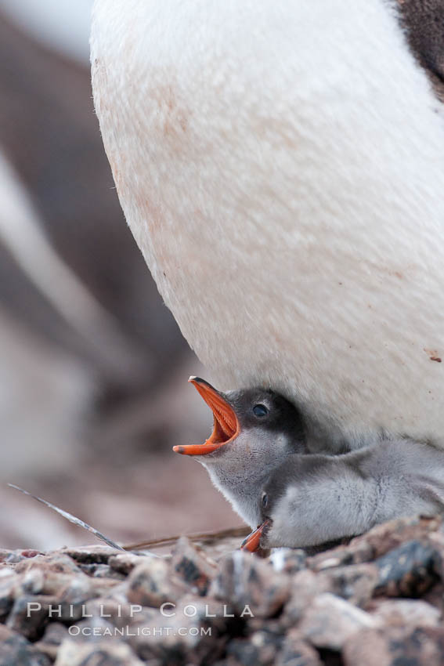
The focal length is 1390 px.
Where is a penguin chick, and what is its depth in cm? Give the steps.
Position in the image: (247, 443)
Edge pixels: (237, 512), (253, 389)
Apparent span = √((253 - 237)² + (512 - 389)²) = 124 px
Physical span ≈ 5.8 cm
Distance = focal length · physical span / apparent span = 1390 · 5.8 / 124 = 65.0 cm
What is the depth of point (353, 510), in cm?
60.6
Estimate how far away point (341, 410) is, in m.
0.628
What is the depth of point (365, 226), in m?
0.581
